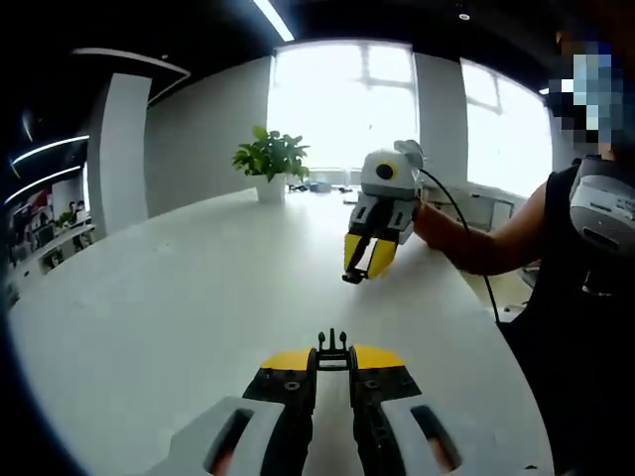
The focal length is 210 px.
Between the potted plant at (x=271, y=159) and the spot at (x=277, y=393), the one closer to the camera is the spot at (x=277, y=393).
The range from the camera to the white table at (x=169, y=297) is 0.22m.
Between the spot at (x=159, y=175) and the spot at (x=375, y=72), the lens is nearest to the spot at (x=375, y=72).
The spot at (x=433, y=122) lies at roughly 1.81m from the camera.
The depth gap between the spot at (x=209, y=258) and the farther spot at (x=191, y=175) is 1.99m.
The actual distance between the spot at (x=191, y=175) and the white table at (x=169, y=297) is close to 2.88m.
